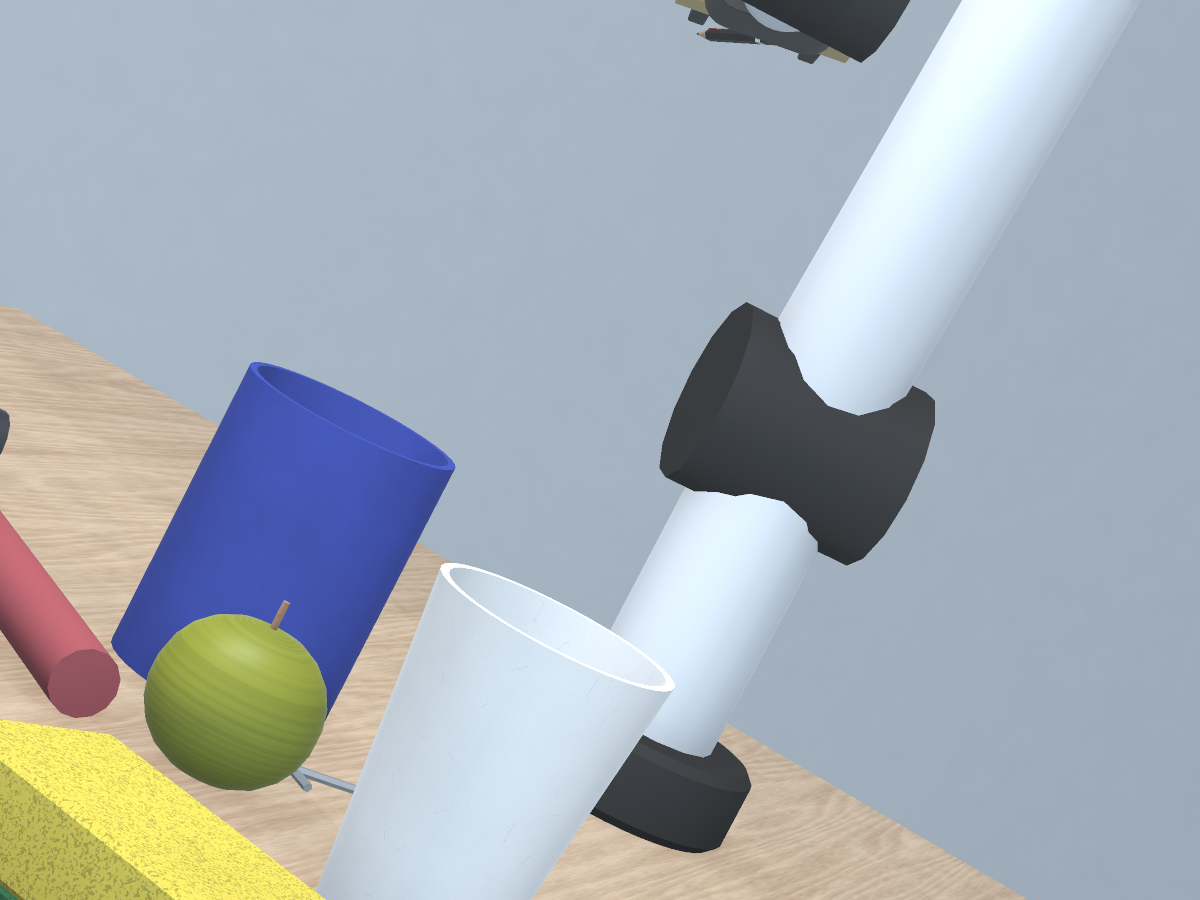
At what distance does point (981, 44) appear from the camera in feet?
4.380

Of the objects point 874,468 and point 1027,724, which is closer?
point 874,468

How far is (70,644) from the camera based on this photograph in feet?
3.755

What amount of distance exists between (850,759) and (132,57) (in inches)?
70.53

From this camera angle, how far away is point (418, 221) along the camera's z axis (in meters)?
5.148

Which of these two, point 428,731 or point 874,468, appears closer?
point 428,731

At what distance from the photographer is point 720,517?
1389 mm

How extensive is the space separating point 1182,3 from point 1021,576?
0.995m

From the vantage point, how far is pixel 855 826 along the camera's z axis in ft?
5.321

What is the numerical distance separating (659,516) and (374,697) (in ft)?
13.493

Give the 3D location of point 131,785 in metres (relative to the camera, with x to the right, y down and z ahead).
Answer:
(-0.132, 0.095, 0.976)

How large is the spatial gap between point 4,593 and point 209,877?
288mm

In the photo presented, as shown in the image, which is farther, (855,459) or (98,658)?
(855,459)

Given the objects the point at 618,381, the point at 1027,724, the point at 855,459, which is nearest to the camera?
the point at 855,459

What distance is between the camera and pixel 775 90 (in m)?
5.326

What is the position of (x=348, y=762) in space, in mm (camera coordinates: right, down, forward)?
(-92, 115, 1273)

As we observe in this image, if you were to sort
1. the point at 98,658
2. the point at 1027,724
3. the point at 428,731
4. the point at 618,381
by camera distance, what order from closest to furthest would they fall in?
the point at 428,731, the point at 98,658, the point at 618,381, the point at 1027,724

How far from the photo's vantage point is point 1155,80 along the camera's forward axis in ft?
18.415

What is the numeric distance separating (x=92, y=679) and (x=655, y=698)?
0.207 m

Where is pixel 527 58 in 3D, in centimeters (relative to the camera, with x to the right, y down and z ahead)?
(-10.7, -58.0, 513.2)

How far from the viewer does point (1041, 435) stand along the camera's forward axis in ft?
18.891

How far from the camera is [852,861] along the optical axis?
1.544 m

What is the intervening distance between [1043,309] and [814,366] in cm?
435.3
